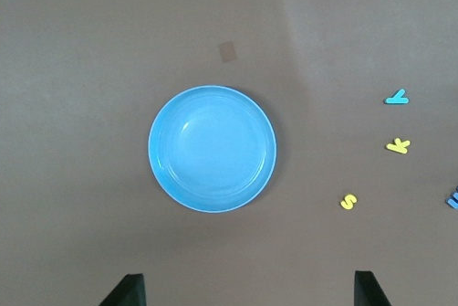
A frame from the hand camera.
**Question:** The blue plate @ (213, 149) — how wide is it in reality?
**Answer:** 8 inches

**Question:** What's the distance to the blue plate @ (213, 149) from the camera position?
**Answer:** 22 inches

